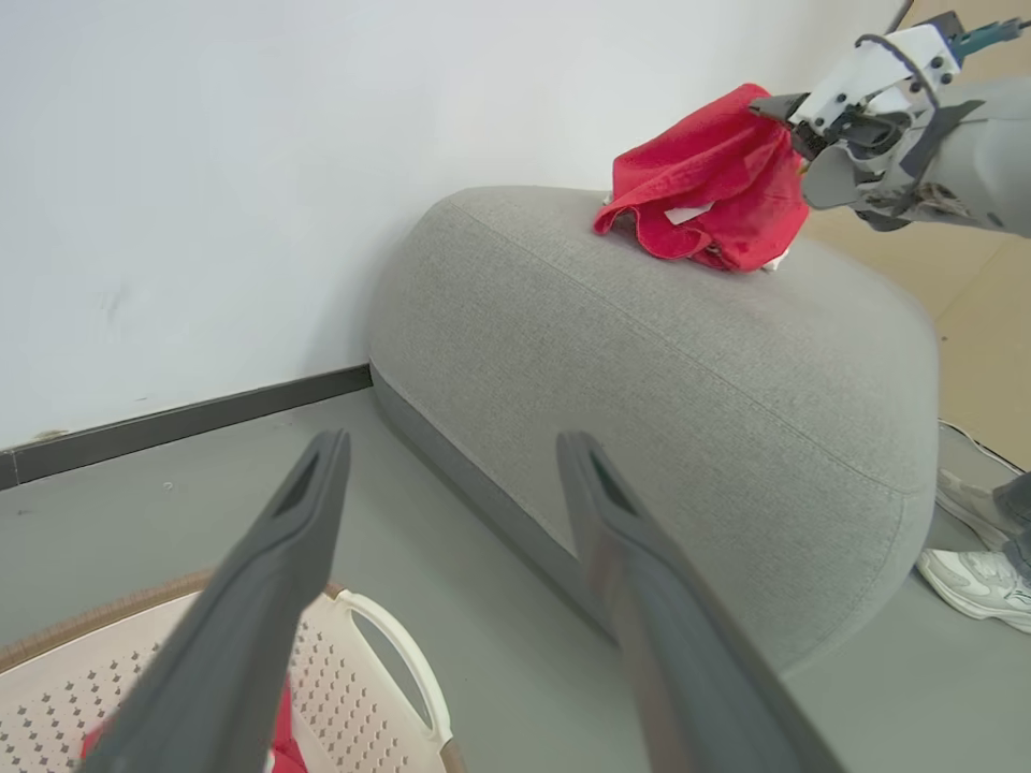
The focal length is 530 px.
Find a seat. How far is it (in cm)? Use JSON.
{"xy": [690, 365], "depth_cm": 40.3}
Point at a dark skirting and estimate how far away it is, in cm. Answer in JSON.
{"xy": [100, 447], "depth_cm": 52.0}
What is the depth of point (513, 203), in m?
0.529
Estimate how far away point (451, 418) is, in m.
0.555
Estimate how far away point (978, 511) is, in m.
1.022
